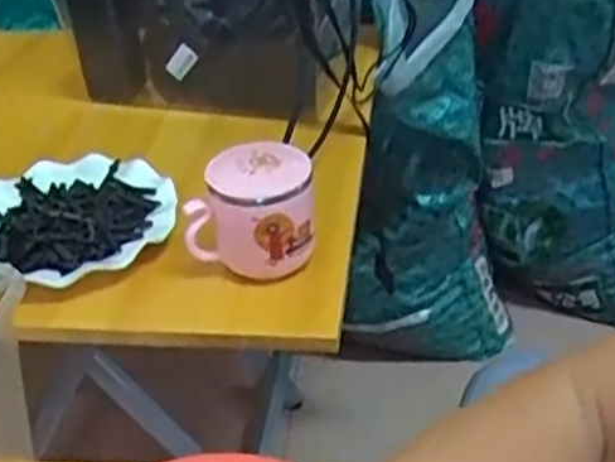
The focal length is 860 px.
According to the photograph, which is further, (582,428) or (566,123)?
(566,123)

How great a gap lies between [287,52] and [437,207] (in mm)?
355

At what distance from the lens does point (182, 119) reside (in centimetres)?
89.4

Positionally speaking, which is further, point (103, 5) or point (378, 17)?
point (378, 17)

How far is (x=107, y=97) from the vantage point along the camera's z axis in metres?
0.921

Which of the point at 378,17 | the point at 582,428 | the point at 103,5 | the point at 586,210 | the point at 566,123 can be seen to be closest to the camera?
the point at 582,428

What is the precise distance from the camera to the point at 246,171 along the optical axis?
2.083 ft

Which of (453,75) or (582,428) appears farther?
(453,75)

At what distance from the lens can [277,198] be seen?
0.621 m

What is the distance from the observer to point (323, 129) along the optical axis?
0.819 meters

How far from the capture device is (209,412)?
3.853ft

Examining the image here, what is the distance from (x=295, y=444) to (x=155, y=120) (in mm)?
544

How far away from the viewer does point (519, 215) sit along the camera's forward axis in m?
1.224

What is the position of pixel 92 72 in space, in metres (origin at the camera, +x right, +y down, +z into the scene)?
(-0.228, -0.168, 0.912)

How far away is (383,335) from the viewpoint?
3.985 ft

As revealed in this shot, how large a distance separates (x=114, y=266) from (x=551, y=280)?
83.5 cm

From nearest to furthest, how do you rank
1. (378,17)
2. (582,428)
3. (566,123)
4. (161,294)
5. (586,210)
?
(582,428)
(161,294)
(378,17)
(566,123)
(586,210)

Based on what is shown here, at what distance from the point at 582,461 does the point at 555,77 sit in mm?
807

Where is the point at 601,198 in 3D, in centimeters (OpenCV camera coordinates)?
(42.8, -4.7, 124.2)

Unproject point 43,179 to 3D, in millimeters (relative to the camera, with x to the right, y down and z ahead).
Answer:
(-236, -46, 766)

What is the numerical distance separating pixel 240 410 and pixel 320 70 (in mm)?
552

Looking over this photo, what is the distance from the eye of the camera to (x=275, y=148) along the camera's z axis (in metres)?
0.648

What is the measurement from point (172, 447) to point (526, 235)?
606 mm
